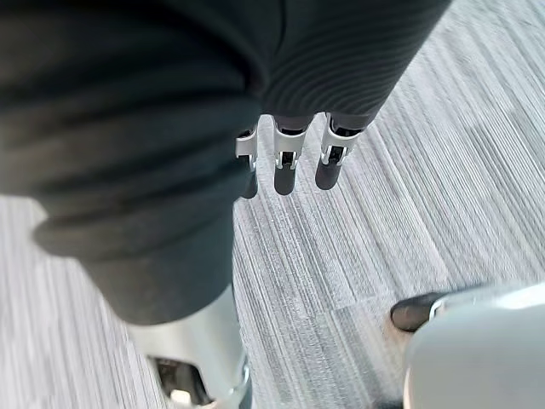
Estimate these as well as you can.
the spot at (387,276) camera distance - 515mm
the spot at (59,292) z distance from camera - 874mm
which farther the spot at (412,119) or the spot at (247,158) - the spot at (412,119)
distance from the spot at (467,79) to the spot at (412,119) - 121mm
lens-to-spot at (452,161) distance - 503mm
sensor-to-spot at (373,52) distance - 63mm
the spot at (373,52)–the spot at (452,161) distance - 559mm
sensor-to-spot at (467,79) distance - 503mm
